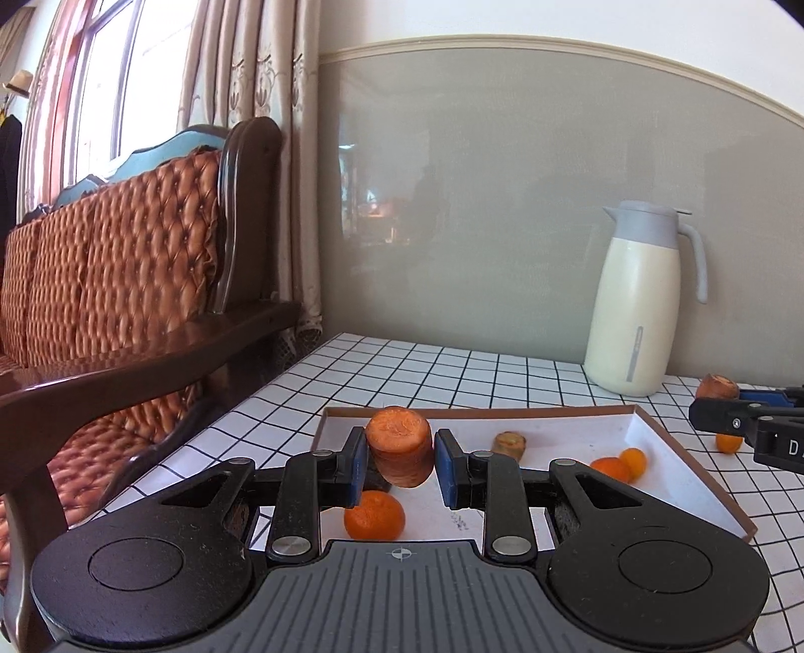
(1) Am I right that the brownish carrot stub located at <397, 434> is wider than 1 cm?
Solution: Yep.
(2) For this image, determine the depth of the cream thermos jug.
Solution: 43.3 cm.
(3) Whats the length of the brownish carrot stub located at <397, 434>
Solution: 3.3 cm.
